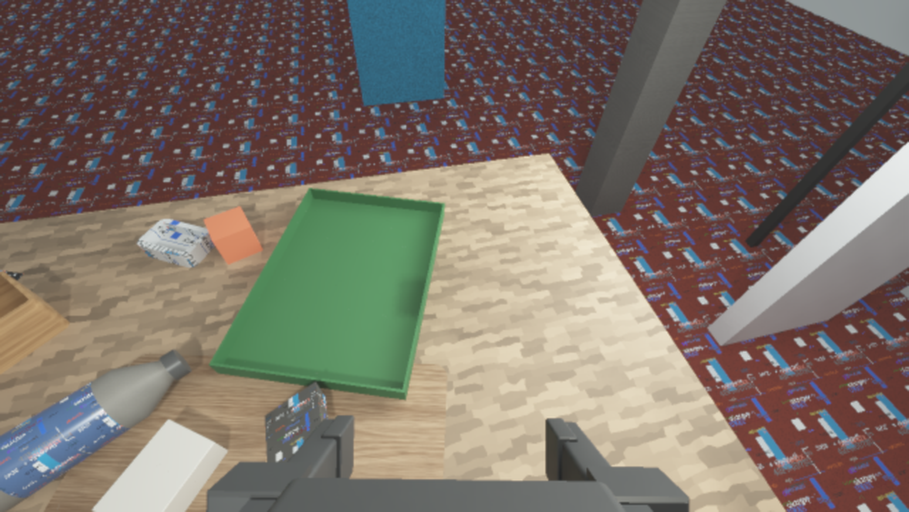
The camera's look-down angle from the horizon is 50°.
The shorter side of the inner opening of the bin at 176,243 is 0.037 m.
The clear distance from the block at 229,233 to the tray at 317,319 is 0.030 m.
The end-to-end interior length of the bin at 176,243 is 0.064 m.
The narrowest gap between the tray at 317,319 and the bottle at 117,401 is 0.017 m.
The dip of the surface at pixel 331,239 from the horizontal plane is 0°.
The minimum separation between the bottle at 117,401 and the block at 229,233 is 0.140 m.
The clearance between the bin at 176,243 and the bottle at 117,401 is 0.146 m.
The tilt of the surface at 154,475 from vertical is 90°.
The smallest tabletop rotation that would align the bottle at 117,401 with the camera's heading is 43°.
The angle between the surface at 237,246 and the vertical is 0°.
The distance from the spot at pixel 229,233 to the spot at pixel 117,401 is 0.216 m.
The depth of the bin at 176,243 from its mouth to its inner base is 0.016 m.
